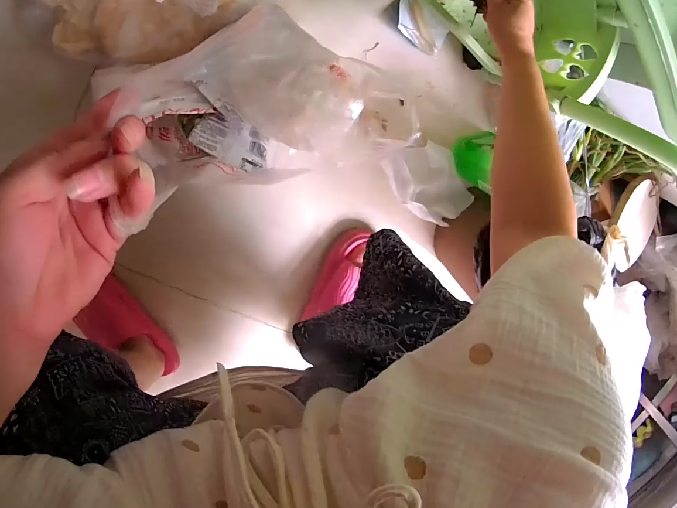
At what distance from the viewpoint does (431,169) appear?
1.861 ft

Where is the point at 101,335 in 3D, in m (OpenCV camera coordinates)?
(-0.365, 0.125, 0.457)

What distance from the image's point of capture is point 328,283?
62.0cm

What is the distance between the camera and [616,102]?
0.421m

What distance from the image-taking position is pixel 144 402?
0.288 m

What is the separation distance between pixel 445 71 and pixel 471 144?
0.125 m

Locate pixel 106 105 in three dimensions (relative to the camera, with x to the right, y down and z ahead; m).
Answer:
(-0.122, -0.080, 0.150)

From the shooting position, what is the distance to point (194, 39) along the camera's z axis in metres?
0.328

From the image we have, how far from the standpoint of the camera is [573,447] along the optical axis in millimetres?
134

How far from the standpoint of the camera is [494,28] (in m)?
0.314

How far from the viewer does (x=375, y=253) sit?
0.358 metres

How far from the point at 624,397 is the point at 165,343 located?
73.6cm

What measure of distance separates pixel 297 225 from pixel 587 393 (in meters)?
0.462

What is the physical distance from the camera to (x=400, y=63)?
469mm

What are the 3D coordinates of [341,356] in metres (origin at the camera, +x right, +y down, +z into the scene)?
(0.002, 0.080, 0.274)
